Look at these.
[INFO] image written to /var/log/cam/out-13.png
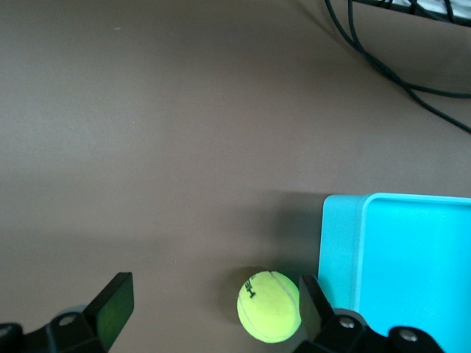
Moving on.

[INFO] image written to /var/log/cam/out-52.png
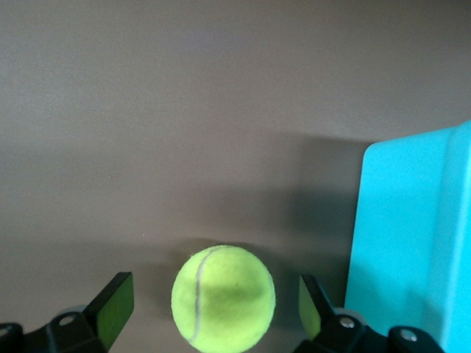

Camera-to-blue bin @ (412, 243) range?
154 millimeters
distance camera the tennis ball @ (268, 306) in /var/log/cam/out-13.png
245 millimeters
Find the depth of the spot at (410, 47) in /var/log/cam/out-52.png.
218 millimeters
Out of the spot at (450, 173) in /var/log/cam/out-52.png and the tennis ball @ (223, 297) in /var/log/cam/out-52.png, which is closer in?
The spot at (450, 173) in /var/log/cam/out-52.png
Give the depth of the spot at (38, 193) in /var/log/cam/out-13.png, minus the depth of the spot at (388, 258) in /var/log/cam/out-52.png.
114 millimeters
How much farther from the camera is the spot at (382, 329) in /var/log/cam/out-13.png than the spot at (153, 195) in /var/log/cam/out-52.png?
128 millimeters
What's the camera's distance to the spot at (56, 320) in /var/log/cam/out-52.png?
106 millimeters
